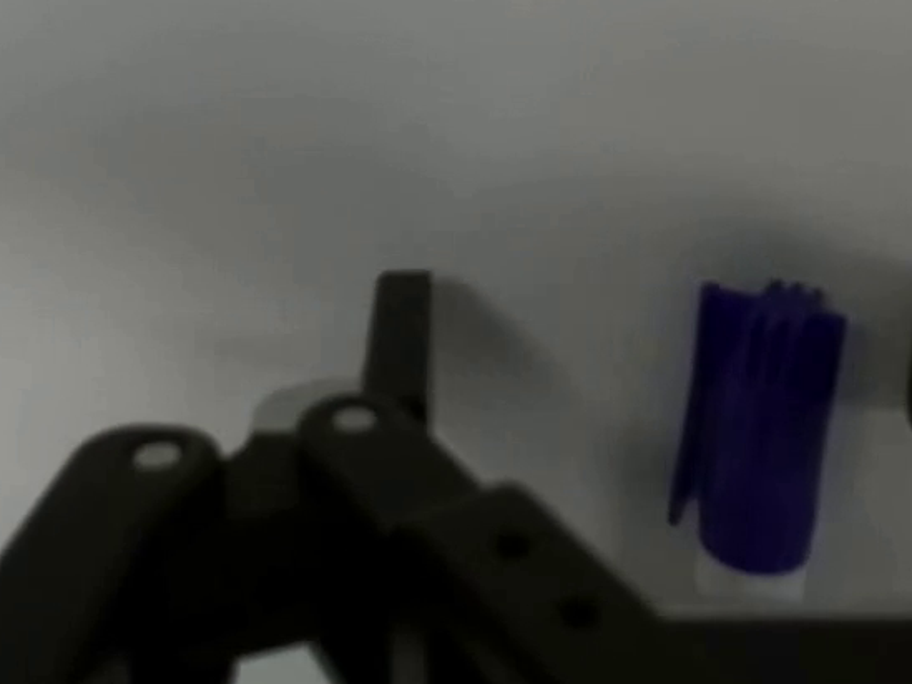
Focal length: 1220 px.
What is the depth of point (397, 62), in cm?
15.9
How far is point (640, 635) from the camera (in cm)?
8.5
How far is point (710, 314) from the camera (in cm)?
16.0
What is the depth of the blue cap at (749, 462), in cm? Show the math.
Actual size ≈ 3.9 cm
Opposite edges: (734, 568), (777, 282)
Size in the image = √((777 - 734)² + (568 - 282)²) = 289 px
Depth = focal length · actual size / size in the image = 1220 · 3.9 / 289 = 16.5 cm
